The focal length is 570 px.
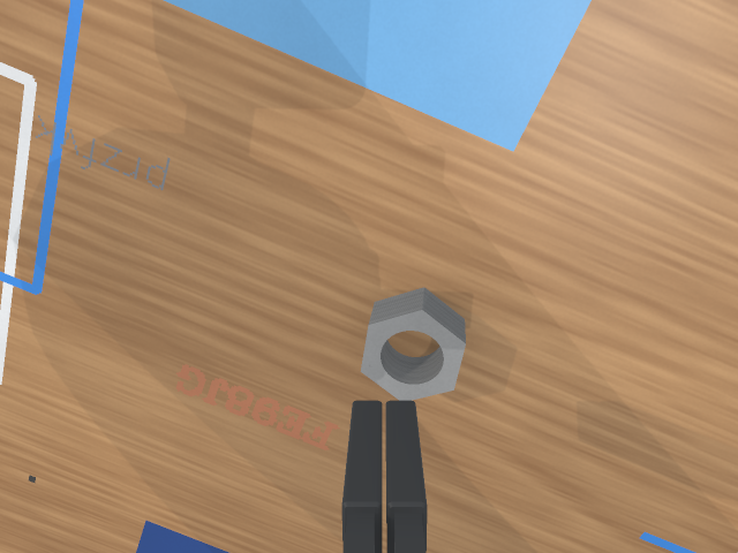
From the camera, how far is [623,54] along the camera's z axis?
0.13m

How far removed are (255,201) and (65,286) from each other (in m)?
0.07

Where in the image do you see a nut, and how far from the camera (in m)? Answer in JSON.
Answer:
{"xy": [408, 369], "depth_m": 0.161}

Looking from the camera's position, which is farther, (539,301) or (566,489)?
(566,489)

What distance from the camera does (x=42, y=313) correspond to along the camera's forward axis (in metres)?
0.18

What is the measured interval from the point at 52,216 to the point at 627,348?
0.543 feet

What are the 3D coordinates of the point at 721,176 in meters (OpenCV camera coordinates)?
(0.083, -0.024, 0.135)

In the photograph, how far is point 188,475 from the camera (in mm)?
198

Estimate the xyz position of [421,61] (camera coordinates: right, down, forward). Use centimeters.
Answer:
(1.2, -5.0, 13.3)

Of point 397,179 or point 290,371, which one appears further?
point 290,371

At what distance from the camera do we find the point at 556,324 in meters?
0.16

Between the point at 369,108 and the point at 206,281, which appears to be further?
the point at 206,281

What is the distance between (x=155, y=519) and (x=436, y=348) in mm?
128

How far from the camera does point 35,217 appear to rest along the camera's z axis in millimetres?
163

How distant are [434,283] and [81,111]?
10.3 cm

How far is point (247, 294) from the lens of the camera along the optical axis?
165 millimetres

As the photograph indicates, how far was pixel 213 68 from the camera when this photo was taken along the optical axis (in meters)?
0.14

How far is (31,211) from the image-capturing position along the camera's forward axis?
16.3 cm
